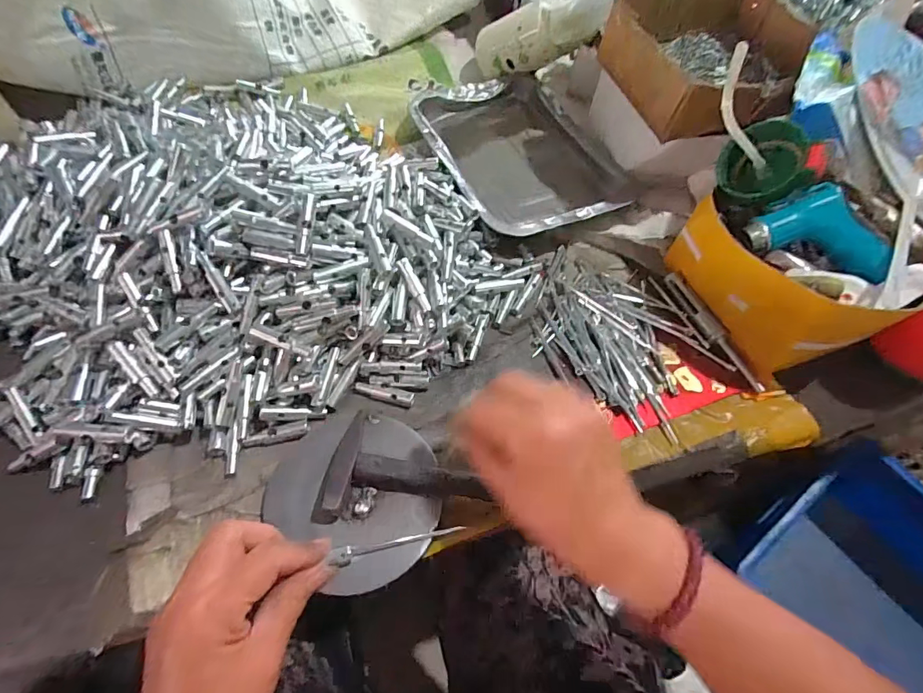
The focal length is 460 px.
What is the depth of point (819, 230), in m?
0.363
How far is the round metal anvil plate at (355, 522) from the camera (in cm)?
34.3
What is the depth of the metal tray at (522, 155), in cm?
53.8
